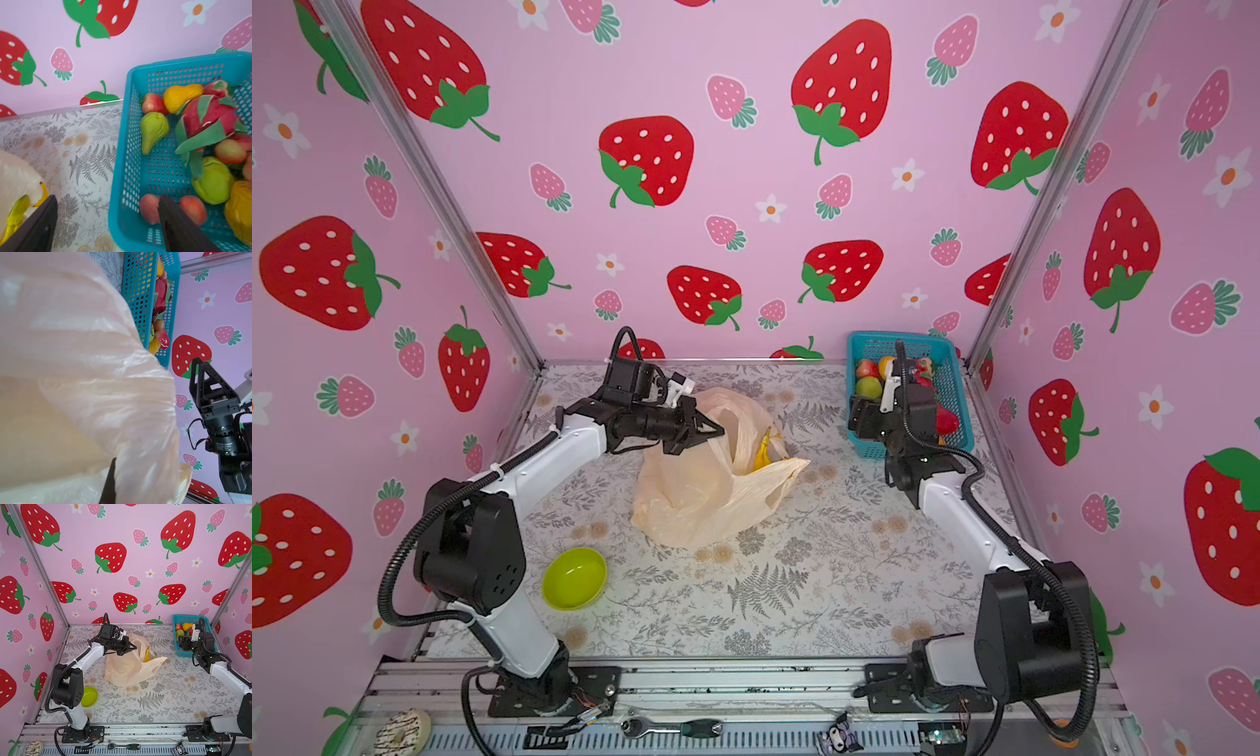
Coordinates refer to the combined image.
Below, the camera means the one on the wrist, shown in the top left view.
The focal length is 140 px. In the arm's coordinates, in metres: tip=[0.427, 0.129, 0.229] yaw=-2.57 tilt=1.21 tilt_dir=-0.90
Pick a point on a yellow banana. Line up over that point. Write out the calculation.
Yellow banana: at (18, 209)
Where the gripper would land: (131, 230)
Offset right in the image ≈ -0.190 m
Offset up in the image ≈ 0.034 m
Image right, in the arm's axes = (cos(yaw), sin(yaw)) = (cos(-2.57), sin(-2.57)) = (-0.841, -0.541)
Image up, in the arm's axes = (-sin(yaw), cos(yaw)) = (0.541, -0.841)
Move = offset right × image right + offset up × image up = -0.190 × (-0.841, -0.541) + 0.034 × (0.541, -0.841) = (0.178, 0.074) m
Goal = tip + move = (0.427, 0.129) + (0.178, 0.074) = (0.605, 0.203) m
Distance to move = √(0.178² + 0.074²) = 0.193 m
Lined up to begin with (within 0.02 m)? 0.193 ≥ 0.02, so no
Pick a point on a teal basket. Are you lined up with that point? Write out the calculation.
Teal basket: at (118, 174)
Where the gripper would land: (131, 230)
Offset right in the image ≈ -0.009 m
Offset up in the image ≈ 0.063 m
Image right, in the arm's axes = (cos(yaw), sin(yaw)) = (cos(-2.57), sin(-2.57)) = (-0.841, -0.541)
Image up, in the arm's axes = (-sin(yaw), cos(yaw)) = (0.541, -0.841)
Move = offset right × image right + offset up × image up = -0.009 × (-0.841, -0.541) + 0.063 × (0.541, -0.841) = (0.042, -0.048) m
Goal = tip + move = (0.427, 0.129) + (0.042, -0.048) = (0.469, 0.081) m
Distance to move = √(0.042² + (-0.048)²) = 0.064 m
Lined up (within 0.02 m)? 0.064 ≥ 0.02, so no
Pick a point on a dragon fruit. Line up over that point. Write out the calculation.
Dragon fruit: at (210, 115)
Where the gripper would land: (131, 230)
Offset right in the image ≈ 0.156 m
Offset up in the image ≈ 0.146 m
Image right, in the arm's axes = (cos(yaw), sin(yaw)) = (cos(-2.57), sin(-2.57)) = (-0.841, -0.541)
Image up, in the arm's axes = (-sin(yaw), cos(yaw)) = (0.541, -0.841)
Move = offset right × image right + offset up × image up = 0.156 × (-0.841, -0.541) + 0.146 × (0.541, -0.841) = (-0.052, -0.207) m
Goal = tip + move = (0.427, 0.129) + (-0.052, -0.207) = (0.375, -0.078) m
Distance to move = √((-0.052)² + (-0.207)²) = 0.213 m
Lined up to begin with (within 0.02 m)? 0.213 ≥ 0.02, so no
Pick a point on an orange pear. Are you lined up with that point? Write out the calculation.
Orange pear: at (179, 96)
Where the gripper would land: (131, 230)
Offset right in the image ≈ 0.136 m
Offset up in the image ≈ 0.230 m
Image right, in the arm's axes = (cos(yaw), sin(yaw)) = (cos(-2.57), sin(-2.57)) = (-0.841, -0.541)
Image up, in the arm's axes = (-sin(yaw), cos(yaw)) = (0.541, -0.841)
Move = offset right × image right + offset up × image up = 0.136 × (-0.841, -0.541) + 0.230 × (0.541, -0.841) = (0.010, -0.267) m
Goal = tip + move = (0.427, 0.129) + (0.010, -0.267) = (0.437, -0.138) m
Distance to move = √(0.010² + (-0.267)²) = 0.267 m
Lined up (within 0.02 m)? 0.267 ≥ 0.02, so no
